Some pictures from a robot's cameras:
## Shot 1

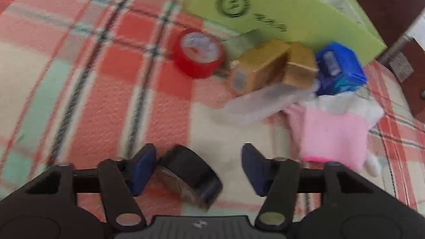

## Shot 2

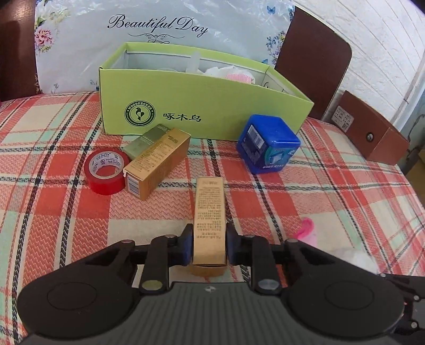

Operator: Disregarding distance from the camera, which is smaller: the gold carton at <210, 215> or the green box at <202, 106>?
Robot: The gold carton
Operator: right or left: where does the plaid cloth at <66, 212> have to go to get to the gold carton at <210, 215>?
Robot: Right
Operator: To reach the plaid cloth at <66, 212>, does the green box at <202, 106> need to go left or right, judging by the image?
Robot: Left
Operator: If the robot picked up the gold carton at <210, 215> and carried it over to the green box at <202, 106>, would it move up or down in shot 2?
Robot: Up
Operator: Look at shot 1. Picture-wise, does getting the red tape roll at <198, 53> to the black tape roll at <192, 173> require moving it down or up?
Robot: Down
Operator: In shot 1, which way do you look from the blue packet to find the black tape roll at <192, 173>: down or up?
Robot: Down
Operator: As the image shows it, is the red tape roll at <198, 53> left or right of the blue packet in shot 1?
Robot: Left
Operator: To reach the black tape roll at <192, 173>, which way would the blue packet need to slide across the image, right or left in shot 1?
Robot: Left
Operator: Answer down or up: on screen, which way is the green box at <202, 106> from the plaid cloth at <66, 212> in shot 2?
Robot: Up
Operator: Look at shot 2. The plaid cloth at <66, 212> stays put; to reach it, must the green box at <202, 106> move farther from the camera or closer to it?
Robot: Closer
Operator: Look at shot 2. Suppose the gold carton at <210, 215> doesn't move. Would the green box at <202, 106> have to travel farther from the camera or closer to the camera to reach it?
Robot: Closer
